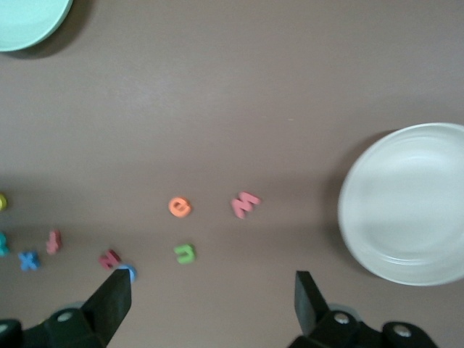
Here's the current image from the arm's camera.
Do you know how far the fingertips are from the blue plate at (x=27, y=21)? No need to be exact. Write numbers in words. Forty centimetres.
